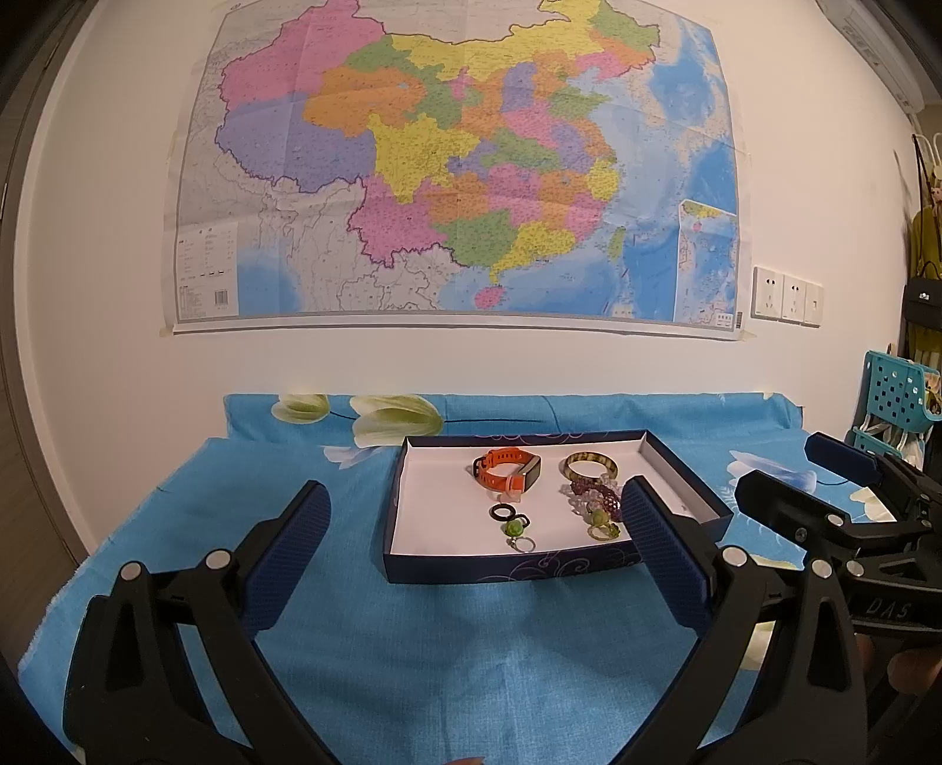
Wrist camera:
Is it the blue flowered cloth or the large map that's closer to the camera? The blue flowered cloth
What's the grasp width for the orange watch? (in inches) 2.6 inches
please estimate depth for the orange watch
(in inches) 13.3 inches
